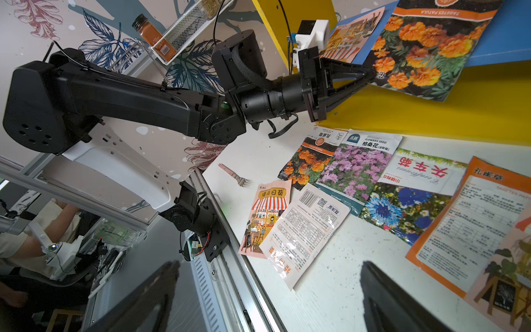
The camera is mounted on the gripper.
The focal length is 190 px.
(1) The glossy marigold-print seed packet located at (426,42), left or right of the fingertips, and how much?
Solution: 22 centimetres to the right
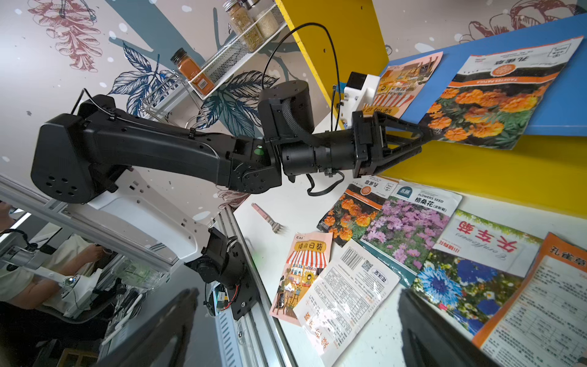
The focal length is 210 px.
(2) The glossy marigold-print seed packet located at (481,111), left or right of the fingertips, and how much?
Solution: 24 centimetres to the right
